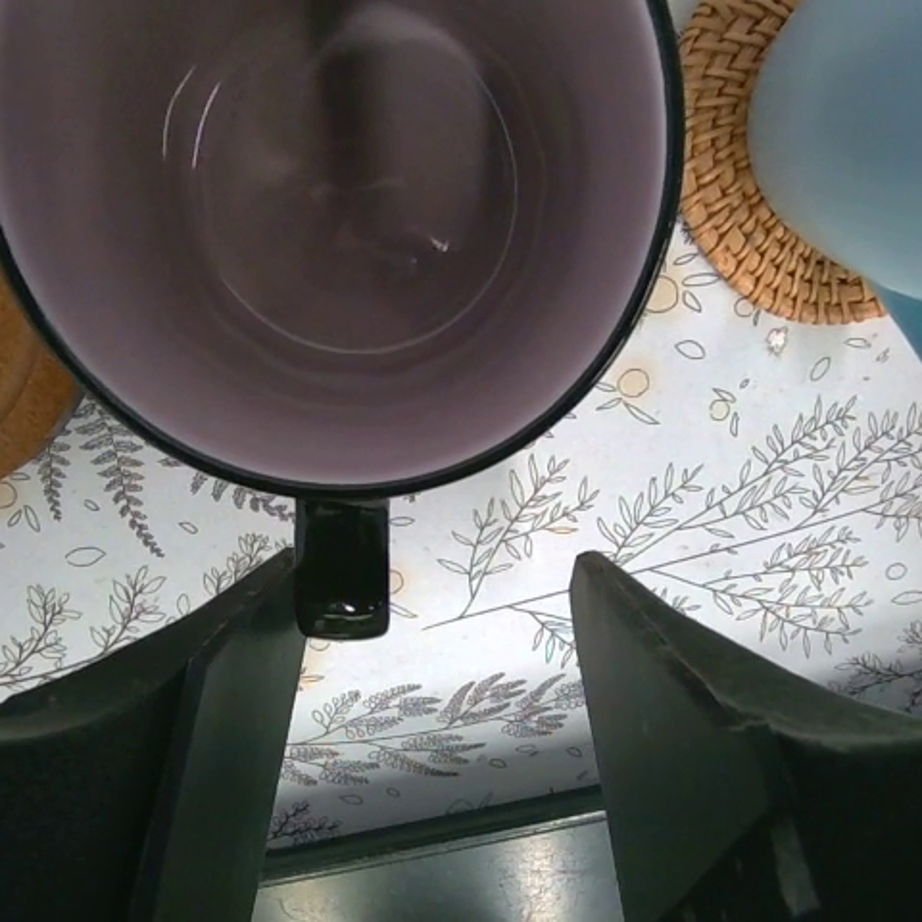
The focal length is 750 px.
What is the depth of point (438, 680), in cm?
22.5
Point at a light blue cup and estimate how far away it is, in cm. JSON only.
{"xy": [907, 120], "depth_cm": 11.2}
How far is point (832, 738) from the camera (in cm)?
5.6
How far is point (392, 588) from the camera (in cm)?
21.4
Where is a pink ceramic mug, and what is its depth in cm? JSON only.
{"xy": [340, 241], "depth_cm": 17.7}
